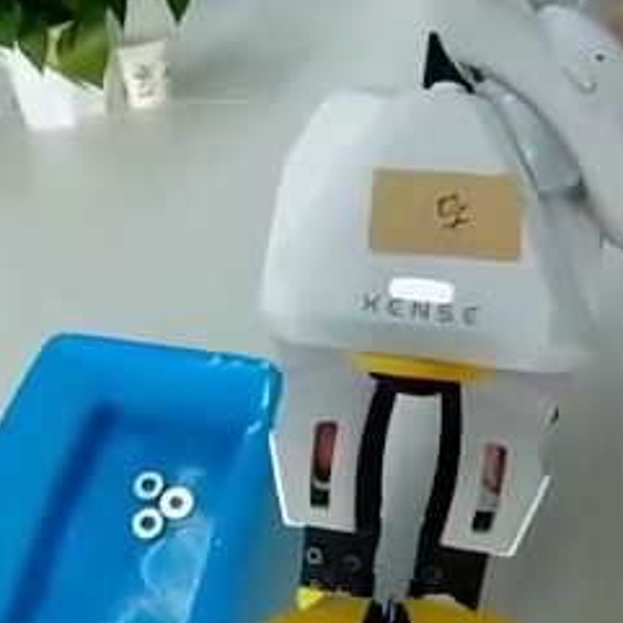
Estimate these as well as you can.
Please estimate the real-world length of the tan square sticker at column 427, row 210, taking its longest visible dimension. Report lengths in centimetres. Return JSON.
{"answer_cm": 2.5}

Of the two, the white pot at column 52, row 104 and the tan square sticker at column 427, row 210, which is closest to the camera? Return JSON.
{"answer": "tan square sticker"}

